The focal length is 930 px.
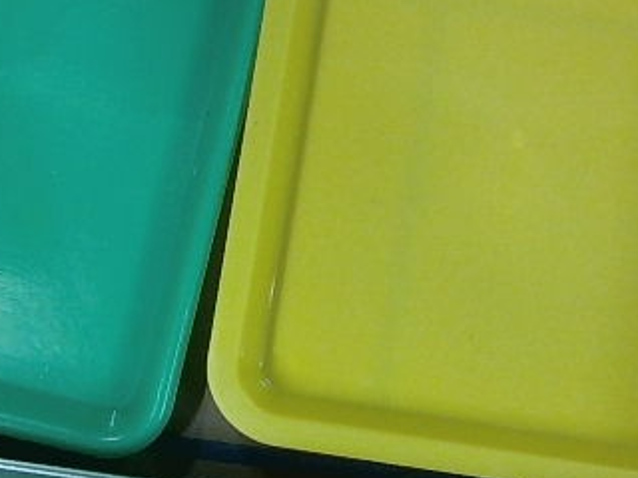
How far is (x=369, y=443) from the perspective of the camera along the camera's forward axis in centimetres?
42.2

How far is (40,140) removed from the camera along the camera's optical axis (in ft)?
1.52

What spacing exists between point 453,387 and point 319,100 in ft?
0.52

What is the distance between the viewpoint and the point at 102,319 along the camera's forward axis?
452mm

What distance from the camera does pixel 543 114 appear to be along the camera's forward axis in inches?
18.49

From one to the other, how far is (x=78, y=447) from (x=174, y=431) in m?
0.05

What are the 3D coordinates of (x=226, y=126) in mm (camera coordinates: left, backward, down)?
(44, -442, -53)

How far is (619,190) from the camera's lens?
466mm

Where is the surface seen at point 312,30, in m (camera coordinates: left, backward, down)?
(0.003, -0.467, -0.102)

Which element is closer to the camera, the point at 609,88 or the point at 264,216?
the point at 264,216

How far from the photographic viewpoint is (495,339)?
45.6 cm

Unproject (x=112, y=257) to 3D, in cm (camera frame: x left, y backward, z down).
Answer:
(10.1, -45.6, 0.9)

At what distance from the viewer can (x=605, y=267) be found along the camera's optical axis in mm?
461

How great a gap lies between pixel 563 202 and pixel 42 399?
0.895 ft

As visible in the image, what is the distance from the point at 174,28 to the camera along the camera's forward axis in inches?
18.52

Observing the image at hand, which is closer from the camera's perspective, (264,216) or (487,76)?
(264,216)

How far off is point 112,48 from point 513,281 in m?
0.23

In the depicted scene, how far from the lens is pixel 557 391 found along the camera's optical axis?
45.3cm

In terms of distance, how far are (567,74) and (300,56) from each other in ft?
0.44

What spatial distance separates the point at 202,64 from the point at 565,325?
0.726 ft
